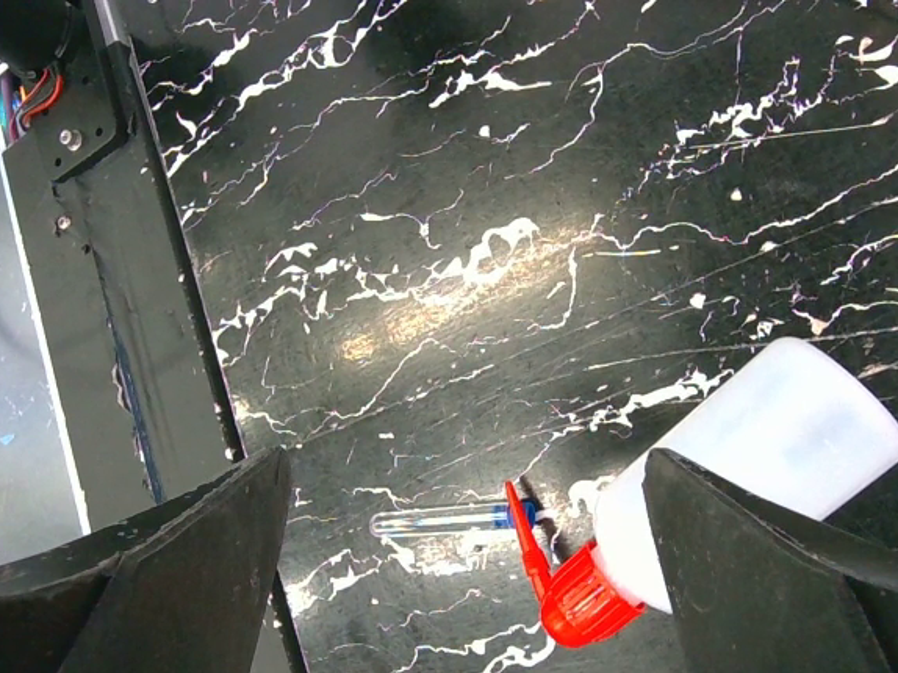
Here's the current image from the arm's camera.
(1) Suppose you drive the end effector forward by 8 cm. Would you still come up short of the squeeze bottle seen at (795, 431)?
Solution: No.
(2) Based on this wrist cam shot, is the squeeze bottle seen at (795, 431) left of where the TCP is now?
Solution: No.
